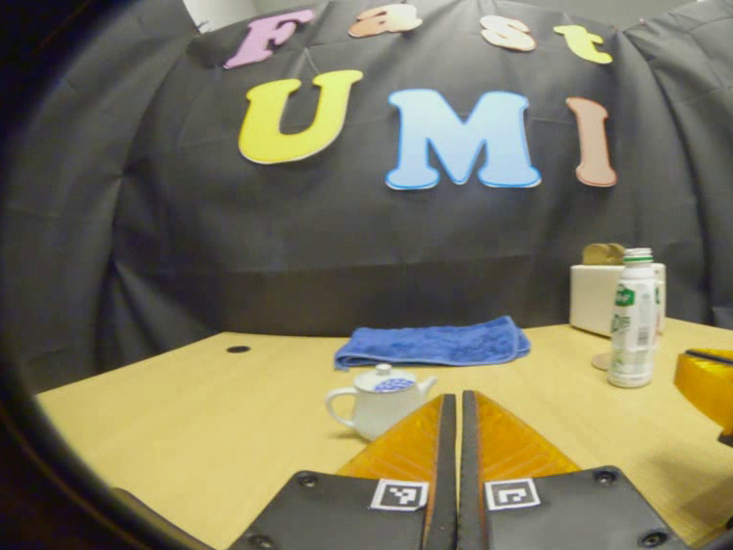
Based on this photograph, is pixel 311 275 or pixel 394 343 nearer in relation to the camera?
pixel 394 343

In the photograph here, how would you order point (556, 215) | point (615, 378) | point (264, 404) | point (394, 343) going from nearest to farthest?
point (615, 378) < point (264, 404) < point (394, 343) < point (556, 215)

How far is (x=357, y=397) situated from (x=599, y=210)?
2.608ft

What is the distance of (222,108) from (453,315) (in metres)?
0.99

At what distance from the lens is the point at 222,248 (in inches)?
30.69

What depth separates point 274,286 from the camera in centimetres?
77.0

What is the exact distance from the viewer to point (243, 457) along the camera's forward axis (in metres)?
0.25

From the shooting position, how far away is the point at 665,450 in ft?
0.43

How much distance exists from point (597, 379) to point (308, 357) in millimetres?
526

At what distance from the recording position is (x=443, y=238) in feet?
2.29

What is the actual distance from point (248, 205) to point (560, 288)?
2.767ft

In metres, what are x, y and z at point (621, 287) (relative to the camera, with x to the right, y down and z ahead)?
(0.297, 0.021, 0.272)

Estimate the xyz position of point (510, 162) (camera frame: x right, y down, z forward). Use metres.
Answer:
(0.351, -0.329, 0.667)

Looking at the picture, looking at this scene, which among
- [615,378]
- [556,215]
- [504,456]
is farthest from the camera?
[556,215]

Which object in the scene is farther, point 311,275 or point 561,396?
point 311,275

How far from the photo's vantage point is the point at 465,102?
0.69m

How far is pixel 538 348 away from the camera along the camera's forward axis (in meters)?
0.53

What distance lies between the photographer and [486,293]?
689mm

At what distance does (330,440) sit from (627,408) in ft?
1.12

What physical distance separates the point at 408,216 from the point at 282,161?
0.38 meters

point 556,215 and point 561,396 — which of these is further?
point 556,215

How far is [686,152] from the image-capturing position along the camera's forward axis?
483 millimetres

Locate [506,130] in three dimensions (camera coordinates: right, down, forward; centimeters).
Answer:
(34.4, -43.9, 66.8)
